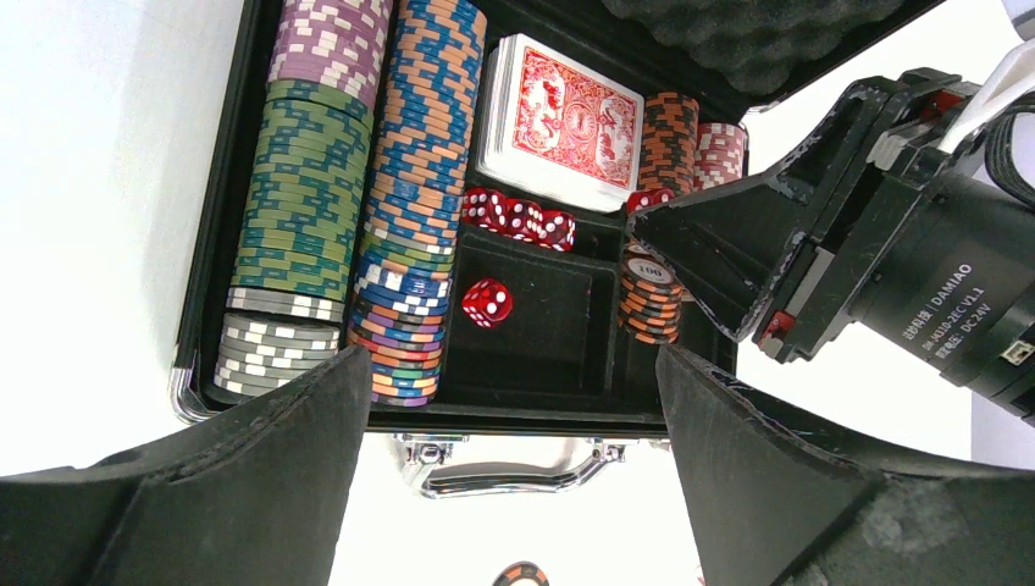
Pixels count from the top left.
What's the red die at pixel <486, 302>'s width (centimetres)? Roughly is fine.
~2 cm.
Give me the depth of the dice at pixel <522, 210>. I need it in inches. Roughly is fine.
~10 in.
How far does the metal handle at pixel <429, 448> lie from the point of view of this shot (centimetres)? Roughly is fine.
~22 cm.
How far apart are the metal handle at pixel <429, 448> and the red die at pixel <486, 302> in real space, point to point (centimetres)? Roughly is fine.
~7 cm.
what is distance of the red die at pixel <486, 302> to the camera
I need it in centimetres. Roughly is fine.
~25 cm.
